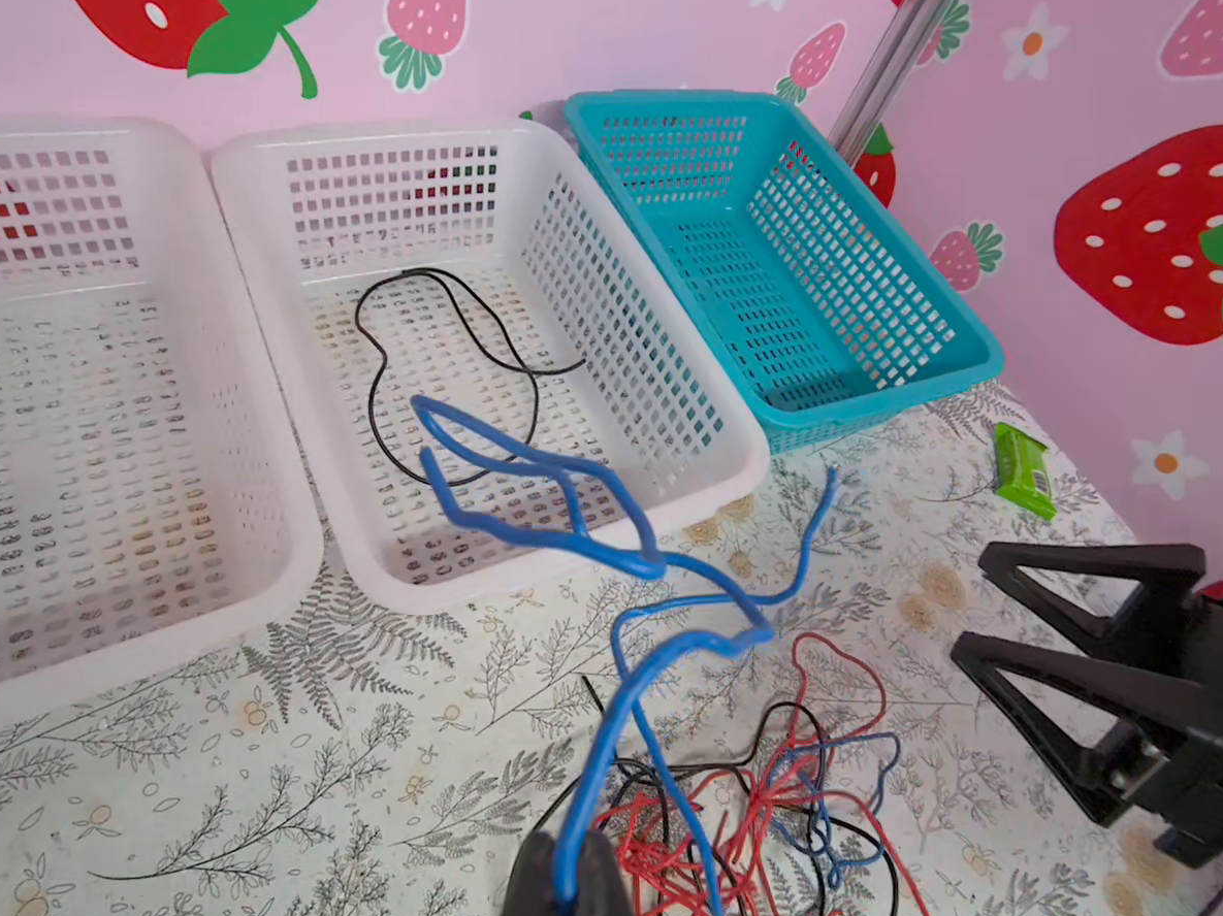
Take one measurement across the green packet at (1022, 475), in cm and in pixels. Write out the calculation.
Physical span ≈ 7.4 cm
Endpoints: (1015, 427), (1027, 510)
Span in the image = sqrt((1027 - 1015)^2 + (510 - 427)^2) = 84 px
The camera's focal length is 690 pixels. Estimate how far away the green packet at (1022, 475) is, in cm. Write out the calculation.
Depth = focal length * physical span / span in the image = 690 * 7.4 / 84 = 60.8 cm
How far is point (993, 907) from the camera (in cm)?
41.6
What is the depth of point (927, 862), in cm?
42.0
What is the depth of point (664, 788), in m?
0.401
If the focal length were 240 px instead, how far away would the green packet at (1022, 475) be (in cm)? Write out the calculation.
Depth = focal length * physical span / span in the image = 240 * 7.4 / 84 = 21.1 cm
